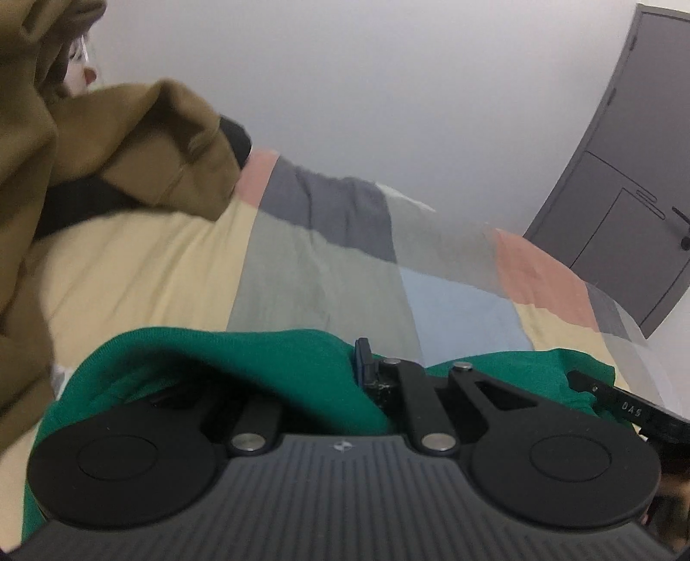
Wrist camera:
Query: I need to know if the spot at pixel x=513, y=340 is closer than 72 centimeters to the camera. Format: JSON
Result: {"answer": true}
Query: The spot at pixel x=179, y=308 nearer to the lens than the spot at pixel x=261, y=276? Format: JSON
Result: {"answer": true}
Query: Could you estimate how far the spot at pixel x=385, y=146 is from the camera, in centimeters? Format: JSON
Result: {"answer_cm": 135.5}
